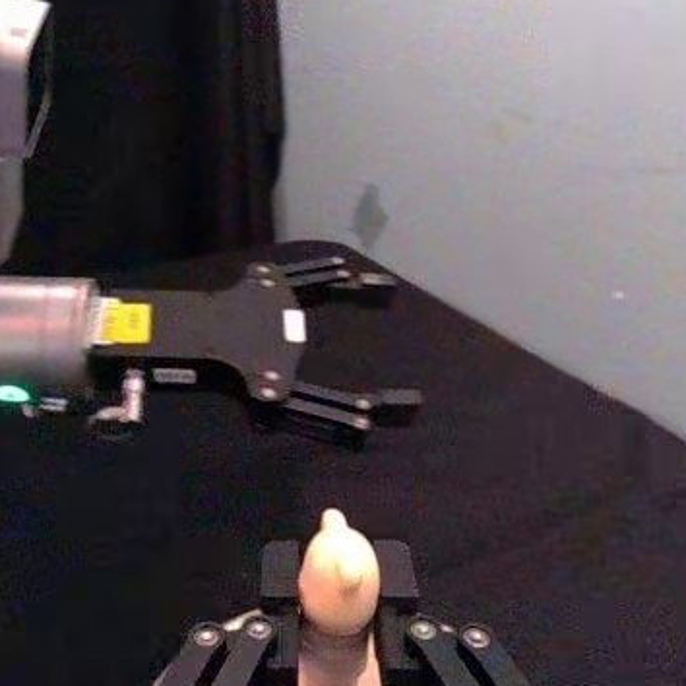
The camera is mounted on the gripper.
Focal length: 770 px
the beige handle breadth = 15 mm
